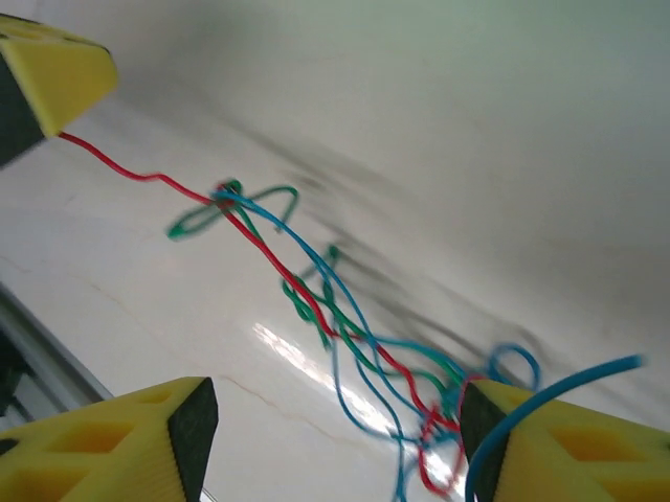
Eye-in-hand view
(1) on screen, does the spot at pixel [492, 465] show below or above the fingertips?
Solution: below
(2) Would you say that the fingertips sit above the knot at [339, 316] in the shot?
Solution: no
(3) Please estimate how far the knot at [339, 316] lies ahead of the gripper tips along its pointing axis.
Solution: 107 millimetres
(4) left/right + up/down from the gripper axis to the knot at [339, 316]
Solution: right 1 millimetre / down 54 millimetres
